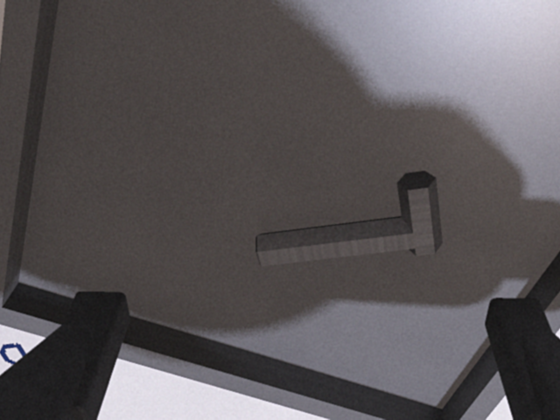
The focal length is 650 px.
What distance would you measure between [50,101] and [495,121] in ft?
0.273

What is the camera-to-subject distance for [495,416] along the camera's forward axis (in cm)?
16.6

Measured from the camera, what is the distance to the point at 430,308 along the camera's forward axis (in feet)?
0.473

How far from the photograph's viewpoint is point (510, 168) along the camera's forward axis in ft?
0.403

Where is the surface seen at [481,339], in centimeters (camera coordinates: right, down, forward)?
(4.6, 3.0, 14.8)

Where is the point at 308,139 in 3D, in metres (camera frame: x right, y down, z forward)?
(0.005, -0.013, 0.124)

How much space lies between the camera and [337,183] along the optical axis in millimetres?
128

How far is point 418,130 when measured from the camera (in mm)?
120

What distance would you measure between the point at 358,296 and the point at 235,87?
0.055m

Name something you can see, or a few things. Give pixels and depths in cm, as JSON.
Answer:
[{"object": "hex key", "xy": [365, 234], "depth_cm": 12.8}, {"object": "tray", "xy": [318, 136], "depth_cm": 12.3}]

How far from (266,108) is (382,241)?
0.113ft

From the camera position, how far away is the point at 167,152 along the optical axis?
0.128m

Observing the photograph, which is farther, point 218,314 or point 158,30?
point 218,314

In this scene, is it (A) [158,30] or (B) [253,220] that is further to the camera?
(B) [253,220]

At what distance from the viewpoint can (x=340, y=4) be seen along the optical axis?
0.358 ft

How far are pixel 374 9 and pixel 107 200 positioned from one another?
0.219 ft

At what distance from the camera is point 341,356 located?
15.5 centimetres
